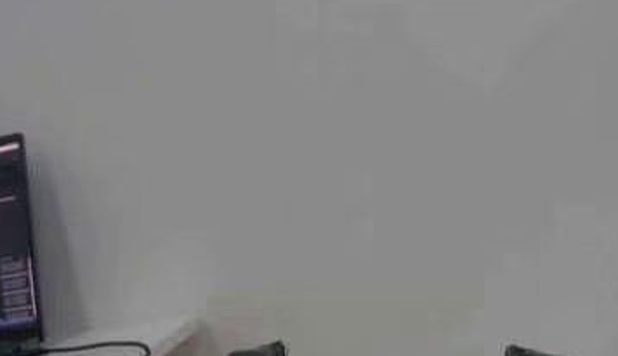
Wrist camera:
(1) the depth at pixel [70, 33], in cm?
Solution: 72.1cm
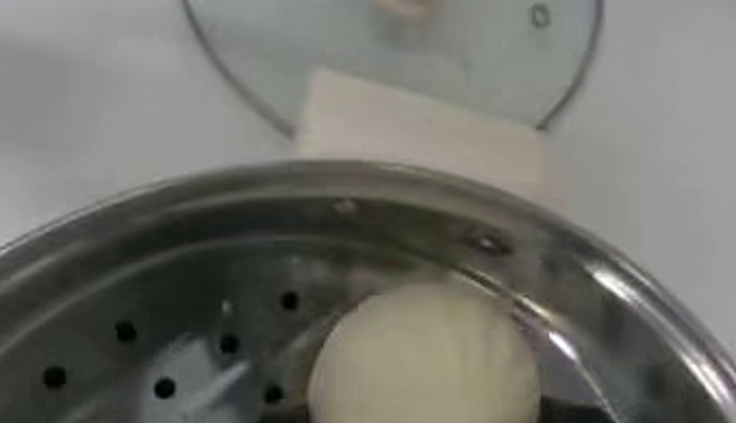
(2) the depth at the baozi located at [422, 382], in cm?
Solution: 22.5cm
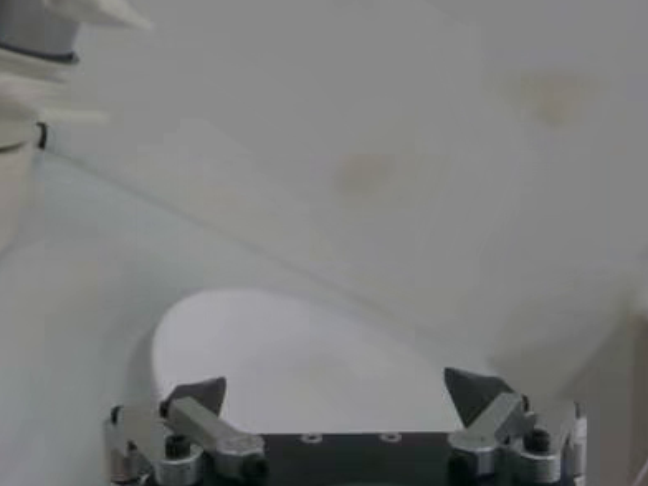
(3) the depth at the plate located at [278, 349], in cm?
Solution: 42.7cm
